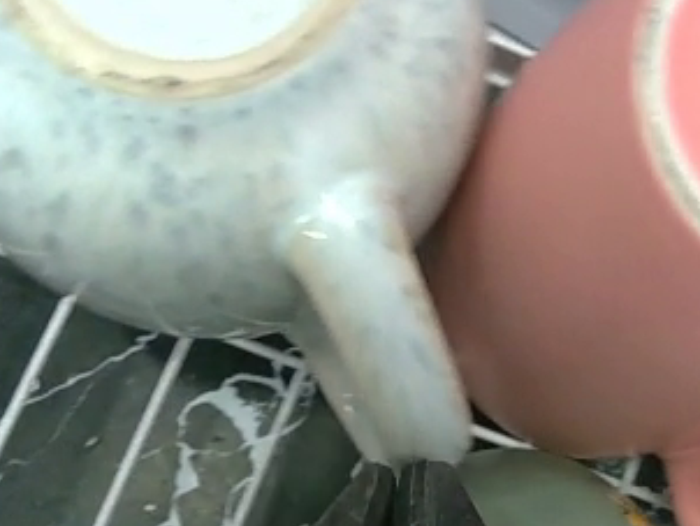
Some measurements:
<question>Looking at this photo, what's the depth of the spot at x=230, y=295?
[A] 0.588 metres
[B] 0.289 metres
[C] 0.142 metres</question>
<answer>C</answer>
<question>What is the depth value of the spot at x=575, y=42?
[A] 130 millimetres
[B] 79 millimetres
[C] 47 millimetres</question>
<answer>A</answer>
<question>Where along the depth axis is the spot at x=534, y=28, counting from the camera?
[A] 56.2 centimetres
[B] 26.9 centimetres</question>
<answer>B</answer>
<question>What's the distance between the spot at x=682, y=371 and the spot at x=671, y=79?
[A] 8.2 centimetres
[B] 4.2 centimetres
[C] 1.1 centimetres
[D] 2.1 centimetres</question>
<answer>B</answer>
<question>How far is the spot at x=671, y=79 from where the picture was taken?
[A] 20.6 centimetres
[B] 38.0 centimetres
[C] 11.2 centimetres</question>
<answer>C</answer>
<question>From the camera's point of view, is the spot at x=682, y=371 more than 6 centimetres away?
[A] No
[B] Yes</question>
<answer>B</answer>
